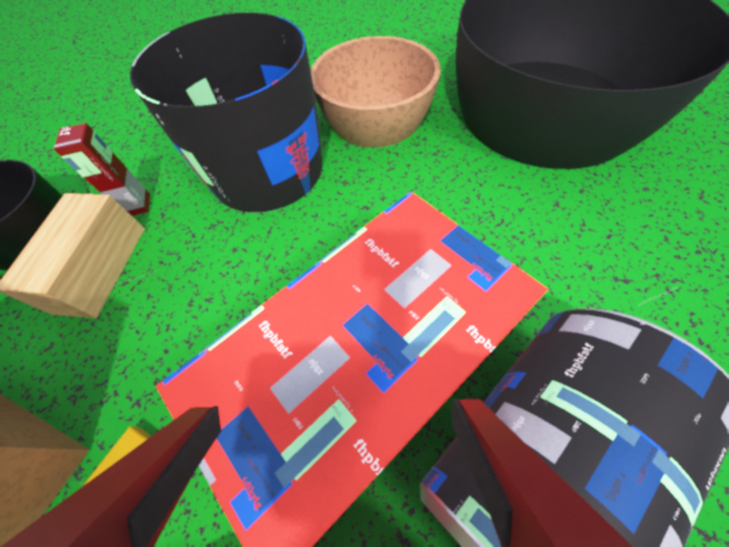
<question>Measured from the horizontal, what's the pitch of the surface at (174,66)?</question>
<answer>89°</answer>
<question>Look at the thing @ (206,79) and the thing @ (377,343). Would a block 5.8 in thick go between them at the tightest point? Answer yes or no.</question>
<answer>No</answer>
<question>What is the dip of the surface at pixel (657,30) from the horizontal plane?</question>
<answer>82°</answer>
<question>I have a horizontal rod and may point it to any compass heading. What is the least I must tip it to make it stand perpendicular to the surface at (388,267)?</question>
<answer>90°</answer>
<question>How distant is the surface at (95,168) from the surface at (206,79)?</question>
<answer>4.2 in</answer>
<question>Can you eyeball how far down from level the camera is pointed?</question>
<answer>60°</answer>
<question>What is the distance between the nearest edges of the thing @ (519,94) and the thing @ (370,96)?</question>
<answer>0.5 in</answer>
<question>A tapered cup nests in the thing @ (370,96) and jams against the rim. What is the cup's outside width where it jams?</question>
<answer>4.0 in</answer>
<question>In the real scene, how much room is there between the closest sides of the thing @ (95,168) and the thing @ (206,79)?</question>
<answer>1.8 in</answer>
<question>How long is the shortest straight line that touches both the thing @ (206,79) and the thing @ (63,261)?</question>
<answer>2.2 in</answer>
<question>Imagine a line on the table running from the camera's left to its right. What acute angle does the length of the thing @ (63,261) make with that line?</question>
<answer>84°</answer>
